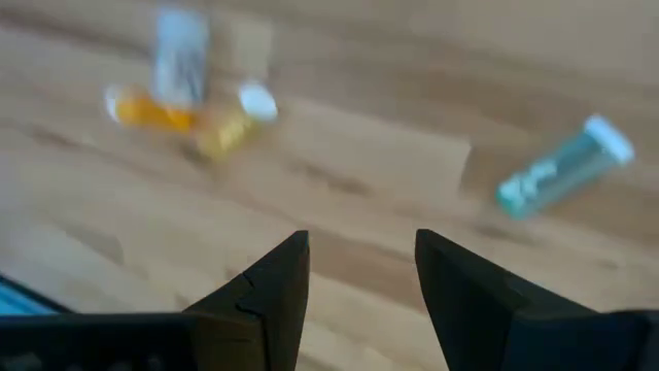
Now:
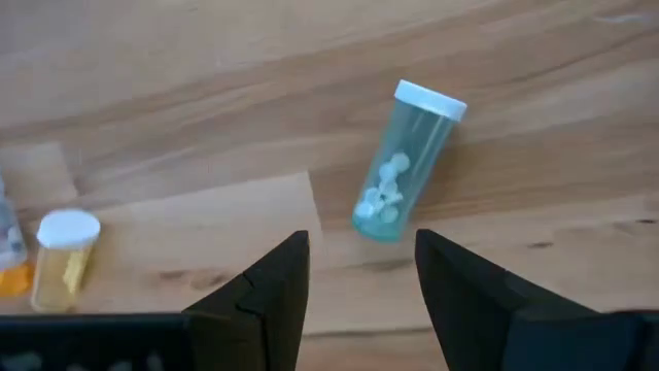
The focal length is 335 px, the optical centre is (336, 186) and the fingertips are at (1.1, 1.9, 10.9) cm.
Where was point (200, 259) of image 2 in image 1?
[345, 169]
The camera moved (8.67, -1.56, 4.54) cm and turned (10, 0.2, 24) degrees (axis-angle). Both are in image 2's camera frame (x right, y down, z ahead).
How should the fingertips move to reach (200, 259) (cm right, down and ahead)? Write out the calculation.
In image 1: (345, 169)
Lens distortion: small
Without the rotation = (345, 169) rotated by (-10, -0.2, -24) degrees = (348, 224)
Shift in x = 348 - 200 = 148 px
Pixels from centre = 348 - 336 = 12 px
Depth = (focal length × move right - pixels from centre × move ahead) / shift = (335 × 8.67 - 12 × 4.54) / 148 = (2904.45 - 54.48) / 148 = 2849.97 / 148 = 19.3 cm
Right of the camera = (x - centre x) × depth / focal length = (200 - 336) × 19.3 / 335 = -7.8 cm
Down from the camera = (y - centre y) × depth / focal length = (259 - 186) × 19.3 / 335 = 4.2 cm
From the fingertips = (right, down, depth) - fingertips = (-7.8, 4.2, 19.3) - (1.1, 1.9, 10.9) = (-8.9, 2.3, 8.4) cm
Between the fingers? no
